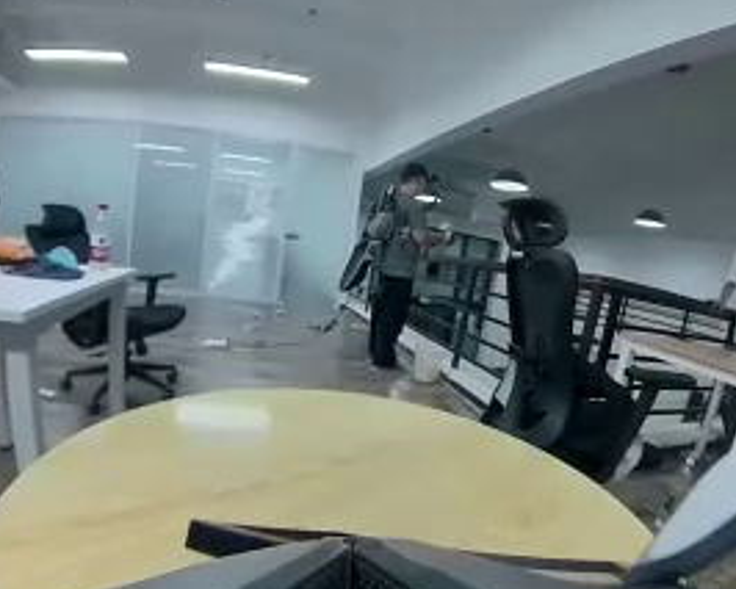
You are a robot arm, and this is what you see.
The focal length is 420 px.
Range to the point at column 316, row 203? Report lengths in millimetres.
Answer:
approximately 5710 mm
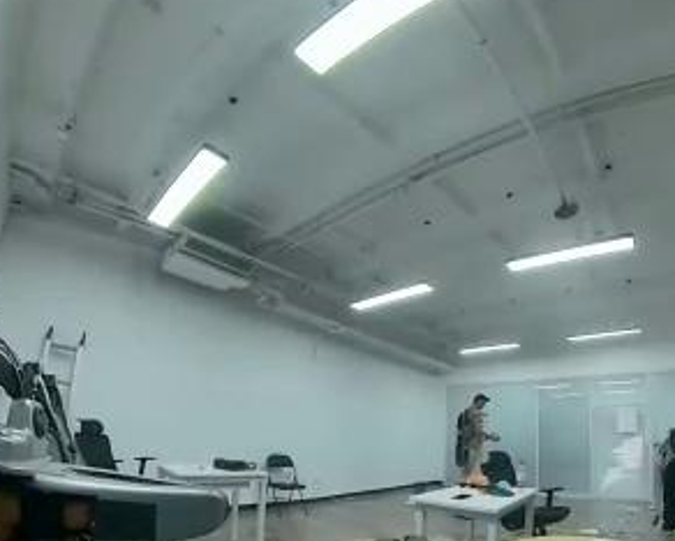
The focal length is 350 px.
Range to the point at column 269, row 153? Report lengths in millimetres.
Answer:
approximately 3145 mm
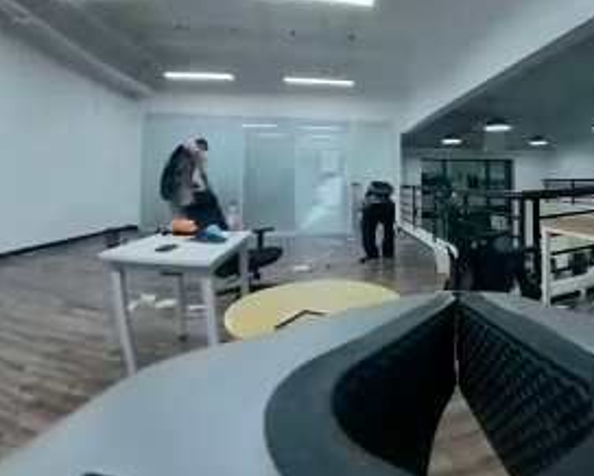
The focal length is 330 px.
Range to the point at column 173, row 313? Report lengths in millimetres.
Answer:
approximately 3106 mm
